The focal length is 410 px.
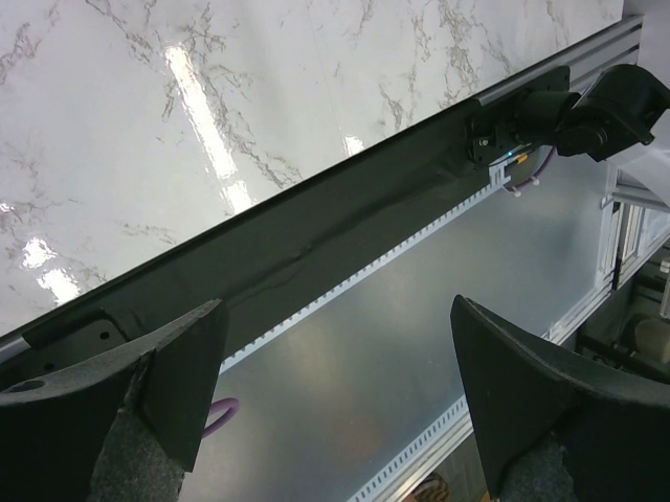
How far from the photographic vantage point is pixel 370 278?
1.527 feet

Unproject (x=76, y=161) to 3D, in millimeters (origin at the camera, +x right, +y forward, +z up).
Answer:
(-175, 269, 61)

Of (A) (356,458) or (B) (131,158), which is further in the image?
(A) (356,458)

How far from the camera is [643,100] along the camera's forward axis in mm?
399

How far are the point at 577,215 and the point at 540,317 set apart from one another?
19.8 centimetres

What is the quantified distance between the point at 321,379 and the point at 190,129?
0.307 metres

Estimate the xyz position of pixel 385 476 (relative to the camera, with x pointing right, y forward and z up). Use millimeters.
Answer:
(70, 634, -348)

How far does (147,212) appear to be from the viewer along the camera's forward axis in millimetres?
306

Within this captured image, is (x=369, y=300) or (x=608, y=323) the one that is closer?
(x=369, y=300)

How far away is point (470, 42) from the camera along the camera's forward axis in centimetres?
43.6

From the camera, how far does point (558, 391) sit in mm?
74

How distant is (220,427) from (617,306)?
389.8 centimetres

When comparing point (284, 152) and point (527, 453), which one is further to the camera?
point (284, 152)

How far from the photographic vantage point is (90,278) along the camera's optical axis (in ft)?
0.979

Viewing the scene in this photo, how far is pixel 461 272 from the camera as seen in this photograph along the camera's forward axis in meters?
0.565

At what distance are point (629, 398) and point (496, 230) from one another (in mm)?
557

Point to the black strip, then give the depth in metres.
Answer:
[314,251], 0.404 metres

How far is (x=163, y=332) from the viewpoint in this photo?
10.6 cm
